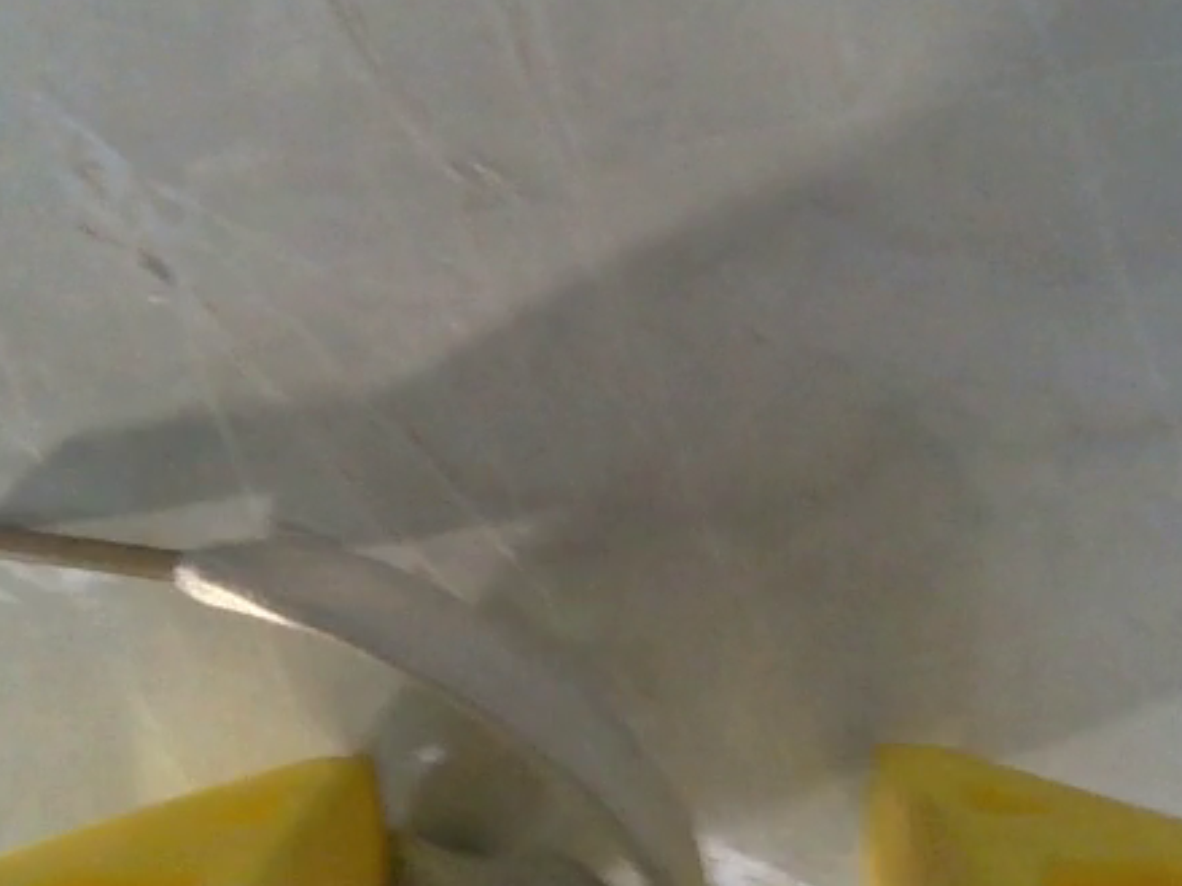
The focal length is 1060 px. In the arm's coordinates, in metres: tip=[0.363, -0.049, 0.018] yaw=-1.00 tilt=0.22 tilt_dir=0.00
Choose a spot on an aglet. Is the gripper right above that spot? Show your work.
Aglet: pixel (44, 545)
Going straight down, the gripper lands at: (615, 802)
Offset right in the image ≈ -0.045 m
Offset up in the image ≈ 0.026 m
Image right, in the arm's axes = (cos(yaw), sin(yaw)) = (cos(-1.00), sin(-1.00)) = (0.540, -0.841)
Image up, in the arm's axes = (-sin(yaw), cos(yaw)) = (0.841, 0.540)
Move = offset right × image right + offset up × image up = -0.045 × (0.540, -0.841) + 0.026 × (0.841, 0.540) = (-0.002, 0.052) m
Goal = tip + move = (0.363, -0.049) + (-0.002, 0.052) = (0.361, 0.003) m
Length of the move = √((-0.002)² + 0.052²) = 0.052 m
Lined up (within 0.02 m)? 0.052 ≥ 0.02, so no
